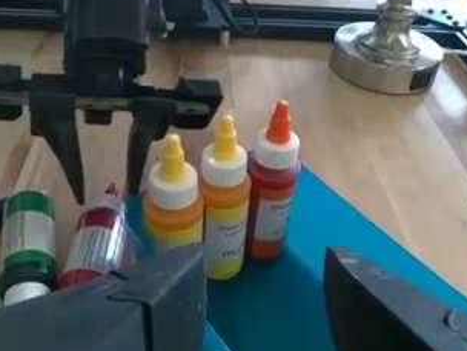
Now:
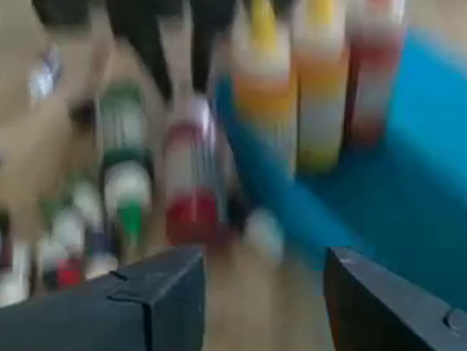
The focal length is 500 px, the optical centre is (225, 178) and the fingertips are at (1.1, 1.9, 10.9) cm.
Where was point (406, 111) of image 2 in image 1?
[298, 232]
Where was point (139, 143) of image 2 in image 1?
[44, 252]
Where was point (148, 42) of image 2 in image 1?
[67, 148]
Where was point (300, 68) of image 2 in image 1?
[206, 194]
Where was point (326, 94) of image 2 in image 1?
[229, 216]
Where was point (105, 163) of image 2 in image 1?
[8, 271]
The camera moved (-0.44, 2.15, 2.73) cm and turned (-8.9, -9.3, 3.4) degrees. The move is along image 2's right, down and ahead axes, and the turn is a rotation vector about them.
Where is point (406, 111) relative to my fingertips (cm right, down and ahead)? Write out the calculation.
Match in image 1: (298, 232)
Lens distortion: small
Without the rotation = (298, 232) rotated by (8.9, 9.3, -3.4) degrees = (384, 148)
Shift in y = 148 - 111 = 37 px
Pixels from centre = 148 - 178 = -30 px
Depth = (focal length * move down - pixels from centre * move ahead) / shift = (500 * 2.15 - (-30) * 2.73) / 37 = (1075 - (-81.9)) / 37 = 1156.9 / 37 = 31.3 cm
Right of the camera = (x - centre x) * depth / focal length = (406 - 225) * 31.3 / 500 = 11.3 cm
Down from the camera = (y - centre y) * depth / focal length = (111 - 178) * 31.3 / 500 = -4.2 cm
From the fingertips = (right, down, depth) - fingertips = (11.3, -4.2, 31.3) - (1.1, 1.9, 10.9) = (10.2, -6.1, 20.4) cm
Would closing now pinch that exact spot? no
